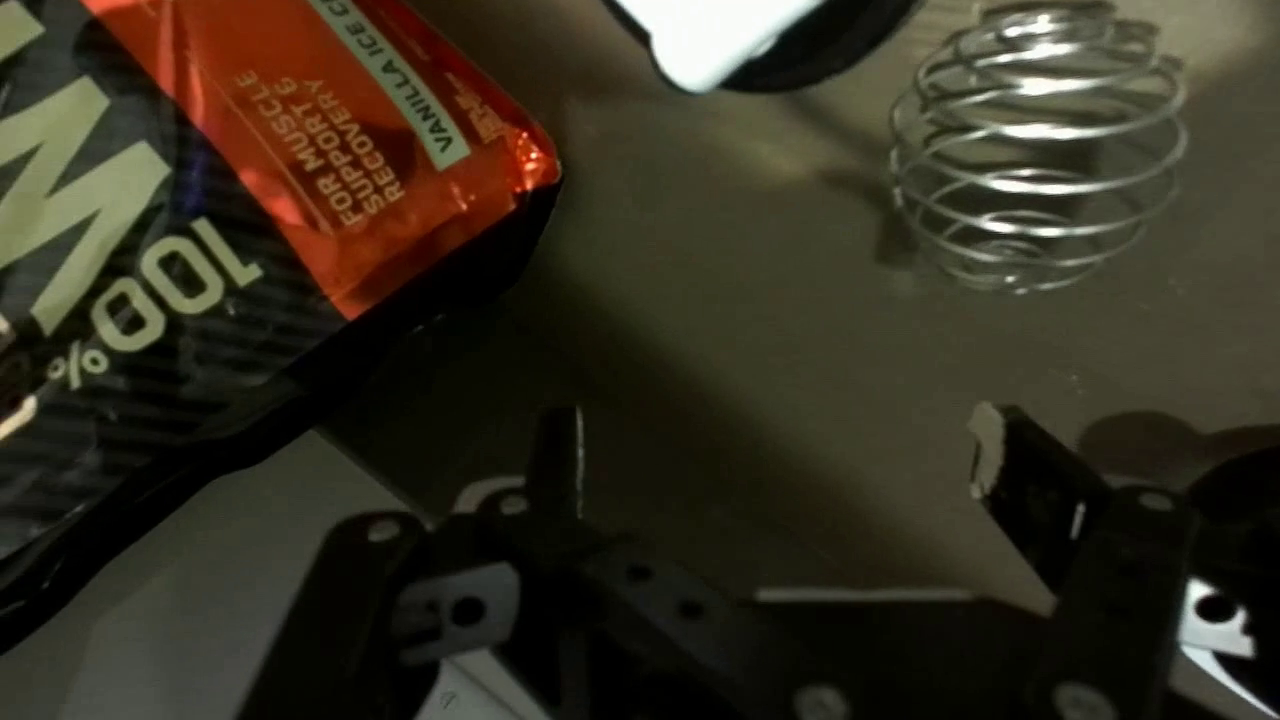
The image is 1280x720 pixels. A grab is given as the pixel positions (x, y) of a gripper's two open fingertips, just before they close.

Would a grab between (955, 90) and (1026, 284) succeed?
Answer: Yes

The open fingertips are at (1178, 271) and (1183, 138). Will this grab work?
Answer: No

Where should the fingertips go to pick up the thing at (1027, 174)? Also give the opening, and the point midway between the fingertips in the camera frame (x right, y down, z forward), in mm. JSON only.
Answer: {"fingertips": [[979, 63], [1021, 311]], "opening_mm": 71, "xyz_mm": [89, -40, 182]}

